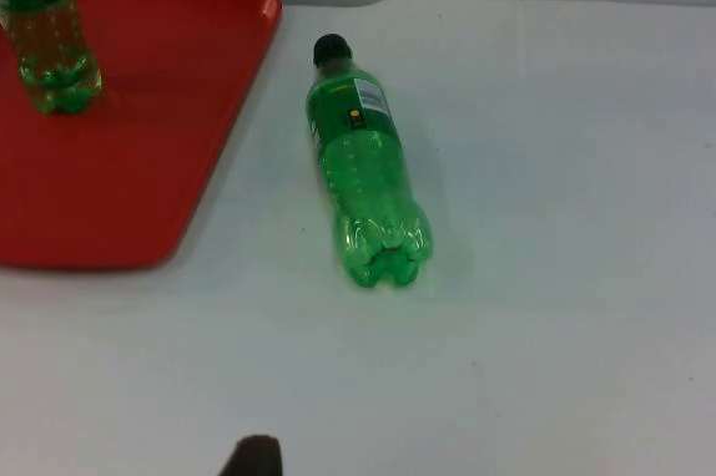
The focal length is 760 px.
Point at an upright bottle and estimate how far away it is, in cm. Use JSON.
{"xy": [44, 34], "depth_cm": 56.0}
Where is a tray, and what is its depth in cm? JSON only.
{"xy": [142, 146], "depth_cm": 58.8}
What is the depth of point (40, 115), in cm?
61.5
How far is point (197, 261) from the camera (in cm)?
51.6
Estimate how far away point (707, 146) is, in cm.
57.2
